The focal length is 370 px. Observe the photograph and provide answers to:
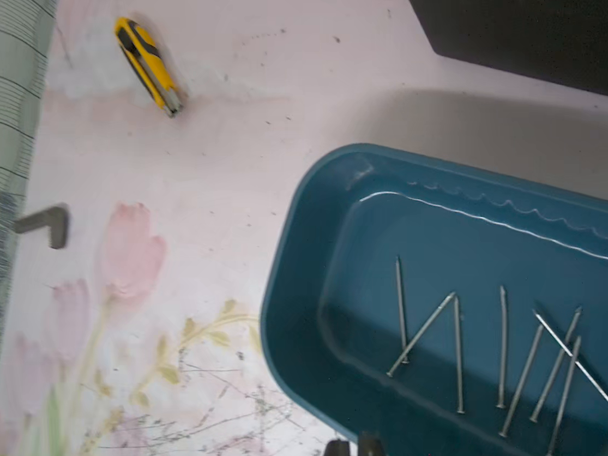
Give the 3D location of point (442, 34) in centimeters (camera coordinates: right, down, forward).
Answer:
(9.1, -11.6, 23.4)

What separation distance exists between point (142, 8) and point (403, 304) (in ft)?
1.484

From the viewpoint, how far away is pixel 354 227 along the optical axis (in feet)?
0.962

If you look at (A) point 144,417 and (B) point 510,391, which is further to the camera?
(A) point 144,417

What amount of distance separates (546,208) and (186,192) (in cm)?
34.0

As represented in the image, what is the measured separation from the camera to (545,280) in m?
0.219

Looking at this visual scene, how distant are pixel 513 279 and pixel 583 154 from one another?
8.6cm

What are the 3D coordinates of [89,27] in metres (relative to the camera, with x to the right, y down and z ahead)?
(-0.277, -0.244, 0.538)

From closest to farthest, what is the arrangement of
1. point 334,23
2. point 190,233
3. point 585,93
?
point 585,93
point 334,23
point 190,233

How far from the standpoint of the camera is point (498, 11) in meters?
0.176

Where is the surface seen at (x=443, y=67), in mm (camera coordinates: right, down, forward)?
(107, -113, 274)

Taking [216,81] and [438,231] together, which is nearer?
[438,231]

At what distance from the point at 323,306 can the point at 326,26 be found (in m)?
0.230

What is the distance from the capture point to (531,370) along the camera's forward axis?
0.713 ft

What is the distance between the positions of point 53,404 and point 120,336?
0.159m

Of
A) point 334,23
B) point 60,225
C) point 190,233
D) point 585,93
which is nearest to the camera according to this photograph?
point 585,93

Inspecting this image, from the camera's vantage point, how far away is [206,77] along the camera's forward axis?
41.2 cm

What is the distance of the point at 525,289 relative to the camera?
224 mm

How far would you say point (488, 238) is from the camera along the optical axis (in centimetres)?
24.0

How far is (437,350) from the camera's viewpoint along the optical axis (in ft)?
0.823

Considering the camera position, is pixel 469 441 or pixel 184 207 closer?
pixel 469 441

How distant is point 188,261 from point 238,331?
92mm

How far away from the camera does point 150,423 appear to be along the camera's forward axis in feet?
1.337
